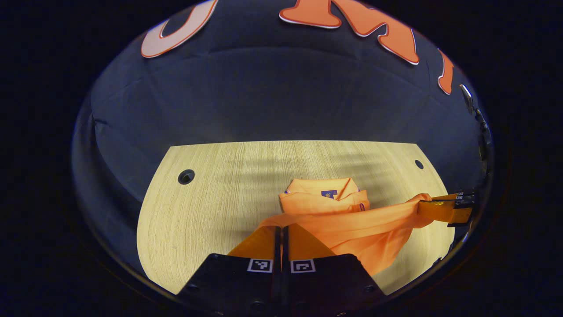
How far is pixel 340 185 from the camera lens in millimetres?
338

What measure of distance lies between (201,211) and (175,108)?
33.0 cm

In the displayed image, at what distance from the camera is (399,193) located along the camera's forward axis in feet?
1.053

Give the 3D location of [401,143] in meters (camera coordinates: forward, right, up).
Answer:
(0.516, 0.599, 0.106)

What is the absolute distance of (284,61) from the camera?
22.5 cm

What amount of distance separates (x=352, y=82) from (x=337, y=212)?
0.347 metres

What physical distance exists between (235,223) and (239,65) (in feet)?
1.265

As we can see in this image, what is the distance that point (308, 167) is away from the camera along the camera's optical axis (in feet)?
1.320

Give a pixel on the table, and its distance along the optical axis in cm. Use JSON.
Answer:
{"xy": [211, 207], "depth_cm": 29.3}

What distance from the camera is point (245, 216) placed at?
11.17 inches

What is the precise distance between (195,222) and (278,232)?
261 millimetres

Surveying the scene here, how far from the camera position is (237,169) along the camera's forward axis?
389 mm

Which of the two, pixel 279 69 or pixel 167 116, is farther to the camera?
pixel 167 116

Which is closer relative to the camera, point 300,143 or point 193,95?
point 193,95

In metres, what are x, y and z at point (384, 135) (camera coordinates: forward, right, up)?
(0.412, 0.377, 0.111)

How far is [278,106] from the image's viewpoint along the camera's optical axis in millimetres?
327

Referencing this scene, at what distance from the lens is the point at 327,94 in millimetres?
294

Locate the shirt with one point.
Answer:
(352, 220)
